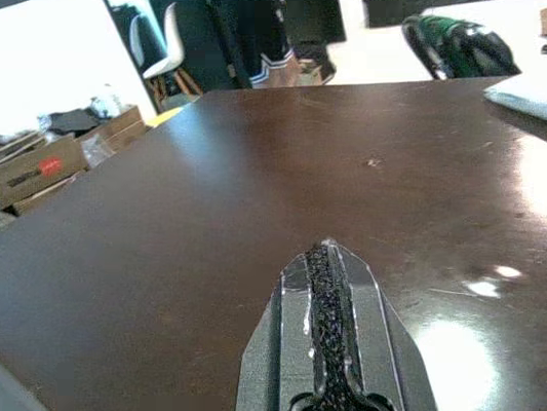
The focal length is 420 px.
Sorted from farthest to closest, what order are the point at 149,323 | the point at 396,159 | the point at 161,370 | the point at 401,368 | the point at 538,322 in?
the point at 396,159, the point at 149,323, the point at 161,370, the point at 538,322, the point at 401,368

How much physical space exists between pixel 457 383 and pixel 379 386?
9.65 inches

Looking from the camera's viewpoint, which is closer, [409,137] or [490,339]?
[490,339]

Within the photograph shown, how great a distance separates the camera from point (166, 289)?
443 mm

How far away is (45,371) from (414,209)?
1.301 ft

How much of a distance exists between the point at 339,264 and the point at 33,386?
16.05 inches

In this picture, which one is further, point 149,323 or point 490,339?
point 149,323

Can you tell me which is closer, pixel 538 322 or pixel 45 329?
pixel 538 322

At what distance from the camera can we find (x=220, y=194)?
580 mm

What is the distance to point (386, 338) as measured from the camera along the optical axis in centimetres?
7.3

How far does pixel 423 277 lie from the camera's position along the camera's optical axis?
351 millimetres

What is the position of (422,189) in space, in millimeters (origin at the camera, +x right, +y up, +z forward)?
(161, 16, 453)

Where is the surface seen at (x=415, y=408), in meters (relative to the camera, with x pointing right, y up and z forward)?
(0.022, -0.031, 0.063)

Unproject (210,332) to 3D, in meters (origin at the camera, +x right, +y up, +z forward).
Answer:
(-0.056, -0.114, 0.372)

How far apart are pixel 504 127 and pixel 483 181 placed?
0.116m

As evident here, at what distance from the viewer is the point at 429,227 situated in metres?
0.400

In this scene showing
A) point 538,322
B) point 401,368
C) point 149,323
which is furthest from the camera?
point 149,323

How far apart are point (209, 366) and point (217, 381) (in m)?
0.018

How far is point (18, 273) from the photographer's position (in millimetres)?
573

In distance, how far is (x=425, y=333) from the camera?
0.307 metres

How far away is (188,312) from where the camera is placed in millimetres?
402

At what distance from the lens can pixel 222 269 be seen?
0.441 metres
